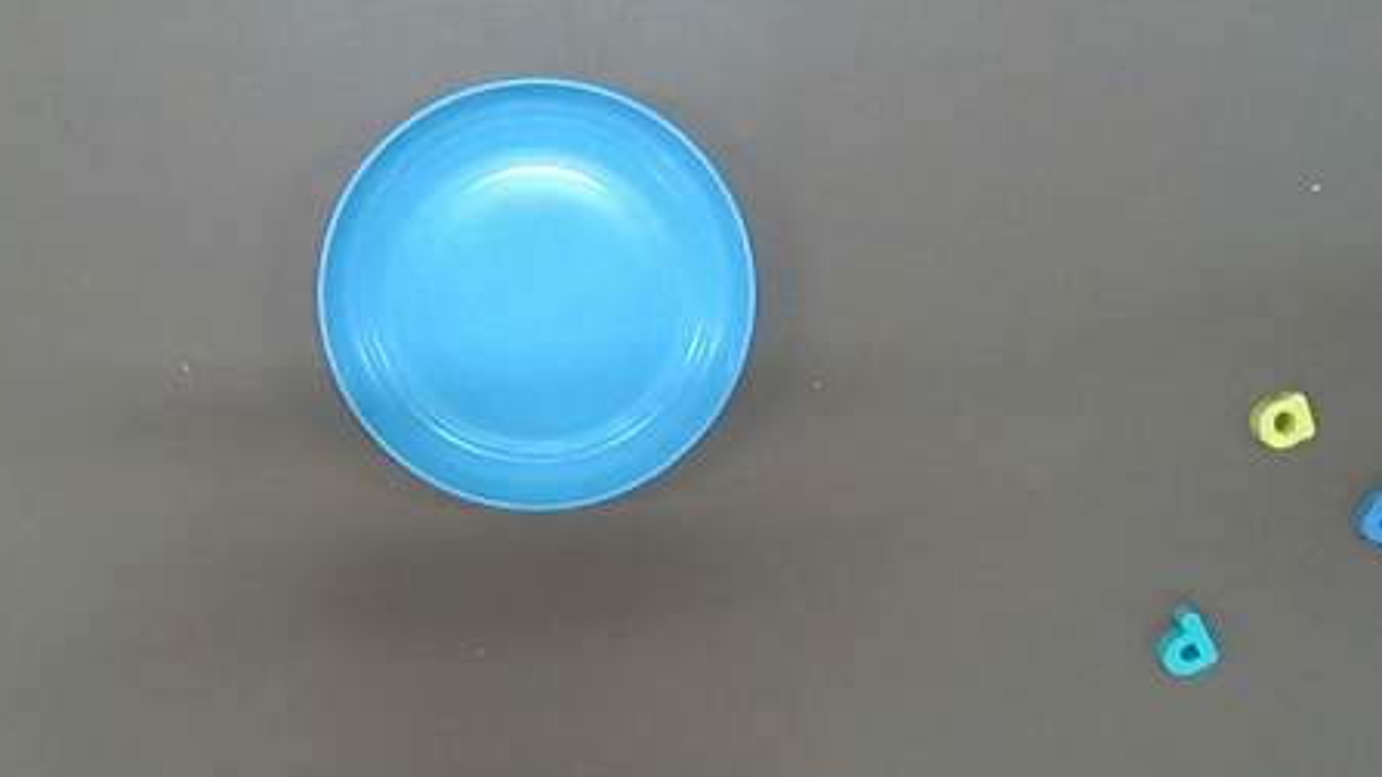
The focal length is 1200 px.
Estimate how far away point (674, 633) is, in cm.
60.0
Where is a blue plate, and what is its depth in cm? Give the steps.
Location: (541, 266)
Edges: (319, 292), (754, 292)
Span in pixels = 754 - 319 = 435 px
Real span: about 19.7 cm
Depth = focal length * real span / span in pixels = 1200 * 19.7 / 435 = 54.3 cm
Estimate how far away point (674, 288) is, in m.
0.556
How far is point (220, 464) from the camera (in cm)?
58.3
